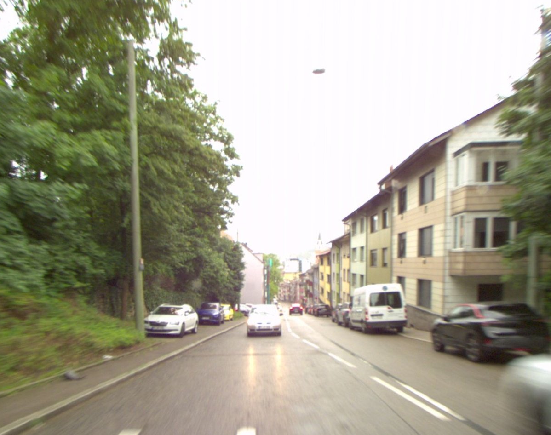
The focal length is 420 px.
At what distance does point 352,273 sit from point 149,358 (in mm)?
35395

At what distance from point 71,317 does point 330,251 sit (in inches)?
2222

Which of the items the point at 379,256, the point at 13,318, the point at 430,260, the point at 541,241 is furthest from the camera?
the point at 379,256

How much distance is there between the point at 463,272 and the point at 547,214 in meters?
5.12

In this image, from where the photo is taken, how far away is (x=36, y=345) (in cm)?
843

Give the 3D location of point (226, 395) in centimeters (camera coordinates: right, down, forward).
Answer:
(-90, 321, 709)

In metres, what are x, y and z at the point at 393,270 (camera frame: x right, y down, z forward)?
(7.86, 3.66, 28.58)

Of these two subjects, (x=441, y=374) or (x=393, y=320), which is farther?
(x=393, y=320)

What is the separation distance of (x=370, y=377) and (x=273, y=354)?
5.00 meters

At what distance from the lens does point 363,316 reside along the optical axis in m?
21.0

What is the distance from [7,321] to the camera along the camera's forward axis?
8.28 meters

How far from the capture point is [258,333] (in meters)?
20.0

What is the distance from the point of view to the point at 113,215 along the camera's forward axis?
22.7m

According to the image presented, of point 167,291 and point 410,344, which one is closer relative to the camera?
point 410,344

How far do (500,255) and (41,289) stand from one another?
17304 mm

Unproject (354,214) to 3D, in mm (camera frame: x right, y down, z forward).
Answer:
(7336, 34, 41279)

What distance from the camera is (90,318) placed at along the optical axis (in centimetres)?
1330

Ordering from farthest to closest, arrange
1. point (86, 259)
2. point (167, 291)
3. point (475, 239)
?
point (167, 291) → point (475, 239) → point (86, 259)

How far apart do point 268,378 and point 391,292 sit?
13.1 meters

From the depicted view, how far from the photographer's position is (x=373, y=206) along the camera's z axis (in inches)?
1417

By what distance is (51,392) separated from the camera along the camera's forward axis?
7.09 metres

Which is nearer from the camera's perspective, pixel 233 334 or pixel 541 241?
pixel 541 241

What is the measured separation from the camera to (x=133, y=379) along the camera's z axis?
8.65m
